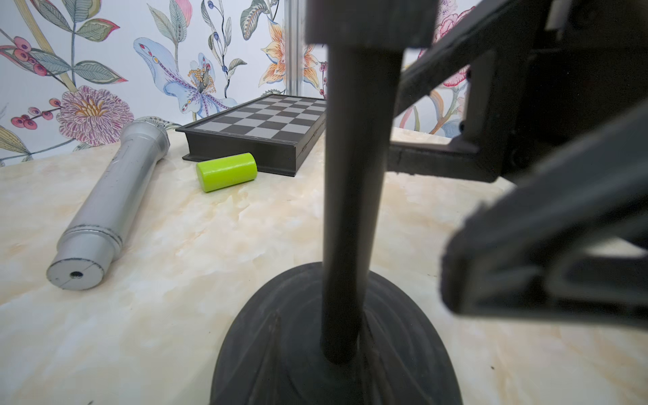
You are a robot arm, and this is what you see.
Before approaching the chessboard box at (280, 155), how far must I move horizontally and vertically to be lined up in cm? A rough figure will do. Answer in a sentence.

To face the chessboard box at (280, 155) head-on, the hand should translate 5 cm to the left and 1 cm up.

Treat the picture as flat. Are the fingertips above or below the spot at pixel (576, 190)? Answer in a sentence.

In the picture, the fingertips are below the spot at pixel (576, 190).

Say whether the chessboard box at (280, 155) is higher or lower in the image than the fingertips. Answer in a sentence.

The chessboard box at (280, 155) is higher in the image.

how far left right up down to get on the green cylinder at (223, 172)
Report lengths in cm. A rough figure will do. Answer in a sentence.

To face the green cylinder at (223, 172) head-on, the hand should translate 10 cm to the left and 0 cm up.

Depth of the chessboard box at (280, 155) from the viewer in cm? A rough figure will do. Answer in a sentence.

The range from the camera to the chessboard box at (280, 155) is 28 cm.

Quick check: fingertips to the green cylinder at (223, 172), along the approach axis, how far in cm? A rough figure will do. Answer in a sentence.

In the pointing direction, the distance still to close between the jaws and the green cylinder at (223, 172) is 16 cm.

